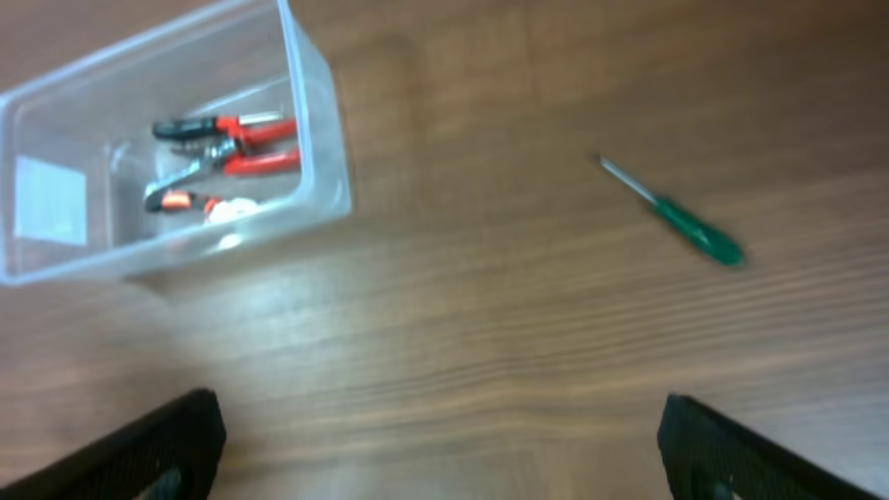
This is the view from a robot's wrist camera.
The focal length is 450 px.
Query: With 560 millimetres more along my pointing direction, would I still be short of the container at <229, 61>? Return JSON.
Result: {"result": false}
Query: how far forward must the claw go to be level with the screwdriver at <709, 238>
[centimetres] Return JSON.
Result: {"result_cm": 23.8}
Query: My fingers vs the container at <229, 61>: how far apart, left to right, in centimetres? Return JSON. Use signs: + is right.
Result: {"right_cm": -20.4}
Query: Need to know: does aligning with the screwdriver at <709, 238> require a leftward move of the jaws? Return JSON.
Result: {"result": false}
